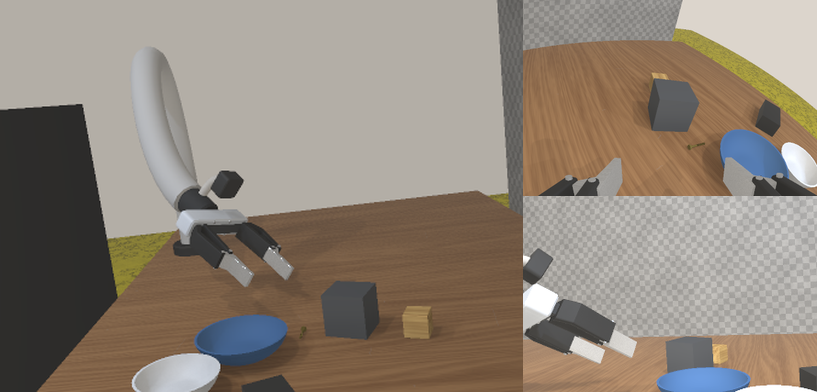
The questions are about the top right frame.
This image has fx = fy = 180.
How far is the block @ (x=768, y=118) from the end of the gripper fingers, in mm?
about 244 mm
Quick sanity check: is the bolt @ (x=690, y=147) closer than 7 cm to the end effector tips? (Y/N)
N
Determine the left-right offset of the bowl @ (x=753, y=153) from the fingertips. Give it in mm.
126 mm right
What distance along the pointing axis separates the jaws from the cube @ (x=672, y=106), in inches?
about 3 in
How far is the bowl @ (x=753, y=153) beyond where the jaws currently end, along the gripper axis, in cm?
about 10 cm
